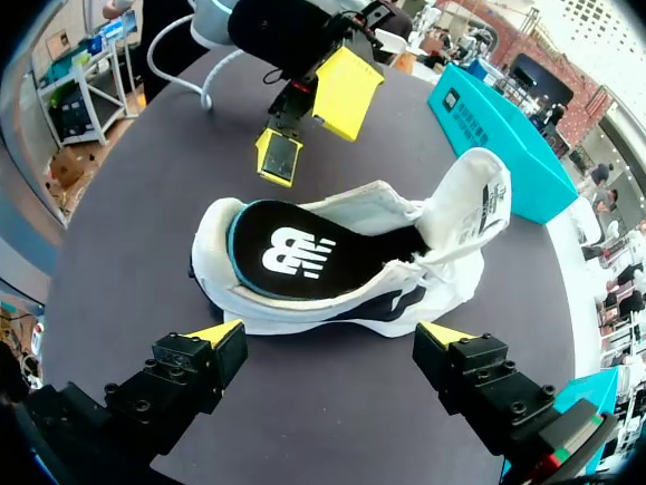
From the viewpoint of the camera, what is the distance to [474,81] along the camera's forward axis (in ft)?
1.40

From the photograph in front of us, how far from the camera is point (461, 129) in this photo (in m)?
0.39

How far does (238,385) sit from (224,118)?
1.207 ft

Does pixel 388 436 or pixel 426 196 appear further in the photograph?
pixel 426 196

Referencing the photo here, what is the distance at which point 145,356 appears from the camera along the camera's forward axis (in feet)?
0.51

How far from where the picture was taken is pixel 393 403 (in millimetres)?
186

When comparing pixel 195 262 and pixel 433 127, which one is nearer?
pixel 195 262

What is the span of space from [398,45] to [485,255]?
5.098ft

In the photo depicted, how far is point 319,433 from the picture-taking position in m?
0.16

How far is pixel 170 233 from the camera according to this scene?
219 millimetres

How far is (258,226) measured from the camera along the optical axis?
131mm

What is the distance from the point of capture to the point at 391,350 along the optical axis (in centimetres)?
21.3

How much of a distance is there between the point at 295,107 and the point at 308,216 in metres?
0.09

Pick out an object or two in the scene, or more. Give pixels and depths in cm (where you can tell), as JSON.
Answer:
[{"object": "black insole", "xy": [287, 253], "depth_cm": 14.1}, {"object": "shoe", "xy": [381, 300]}]

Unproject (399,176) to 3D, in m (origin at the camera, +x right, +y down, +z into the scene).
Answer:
(0.116, -0.100, 0.333)

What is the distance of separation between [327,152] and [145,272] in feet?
0.93

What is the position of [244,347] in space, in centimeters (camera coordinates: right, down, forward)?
(-4.0, 5.3, 10.7)
